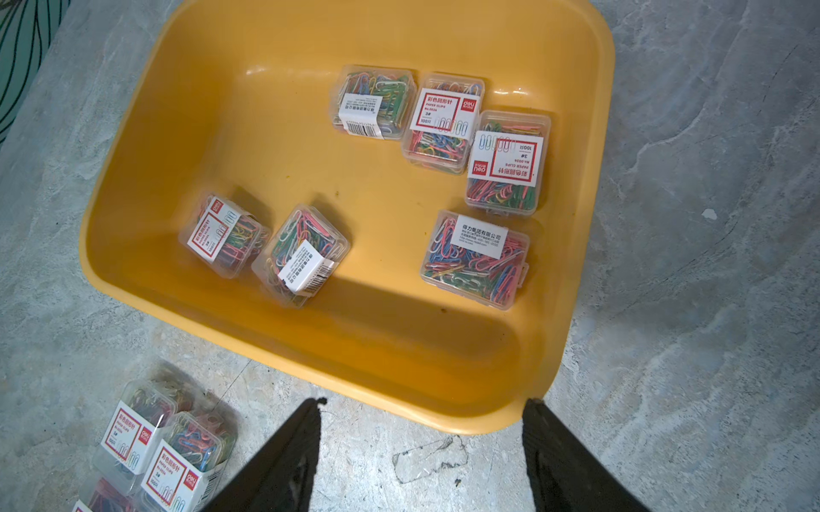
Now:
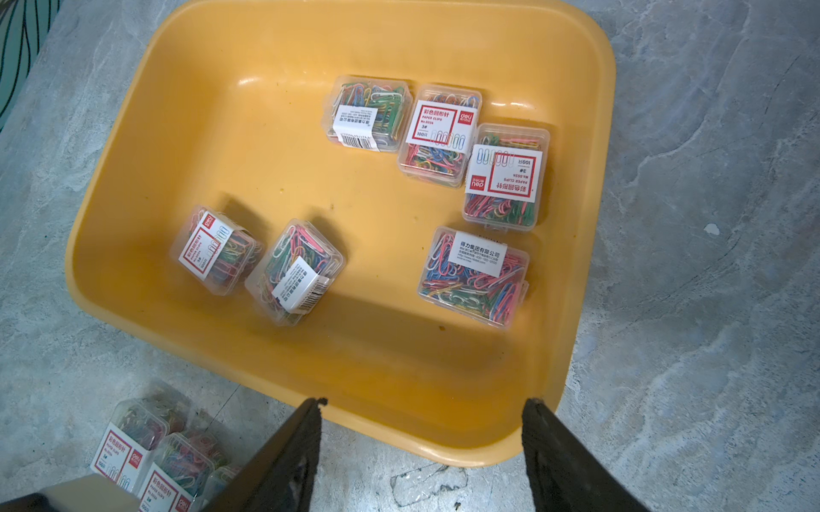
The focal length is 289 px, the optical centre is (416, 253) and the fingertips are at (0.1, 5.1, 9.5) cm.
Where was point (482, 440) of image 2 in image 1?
[481, 410]
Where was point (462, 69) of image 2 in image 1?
[466, 59]
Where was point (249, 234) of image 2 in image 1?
[255, 220]
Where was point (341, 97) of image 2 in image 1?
[347, 86]
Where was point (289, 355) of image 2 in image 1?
[295, 335]
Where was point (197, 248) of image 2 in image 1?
[205, 232]
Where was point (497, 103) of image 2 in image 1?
[500, 91]
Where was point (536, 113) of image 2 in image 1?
[537, 101]
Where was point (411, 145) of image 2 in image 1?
[415, 132]
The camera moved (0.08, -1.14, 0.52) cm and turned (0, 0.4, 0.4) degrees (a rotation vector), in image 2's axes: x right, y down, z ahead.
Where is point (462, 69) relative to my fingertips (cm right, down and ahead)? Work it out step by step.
Same point in image 1: (466, 59)
Lens distortion: small
Without the rotation = (466, 59) rotated by (0, -0.4, -0.4) degrees = (463, 59)
Disparity in y = 59 − 69 = -10 px
Pixels from centre = 59 − 253 = -194 px
Depth = (focal length × move down − pixels from centre × move ahead) / disparity = (289 × (-1.14) − (-194) × 0.52) / (-10) = (-329.46 − (-100.88)) / (-10) = -228.58 / (-10) = 22.9 cm
Right of the camera ≈ 3.6 cm
Down from the camera ≈ -13.7 cm
Offset = (right, down, depth) − fingertips = (3.6, -13.7, 22.9) − (0.1, 5.1, 9.5) = (3.5, -18.8, 13.4) cm
Would the fingertips close on that exact spot? no
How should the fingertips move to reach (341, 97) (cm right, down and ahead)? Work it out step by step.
Same point in image 1: (347, 86)
Lens distortion: small, but non-square pixels can throw off triangulation
Depth ≈ 24.4 cm
Right of the camera ≈ -6.4 cm
Down from the camera ≈ -12.3 cm
Offset = (right, down, depth) − fingertips = (-6.4, -12.3, 24.4) − (0.1, 5.1, 9.5) = (-6.5, -17.4, 14.9) cm
Would the fingertips close on that exact spot? no
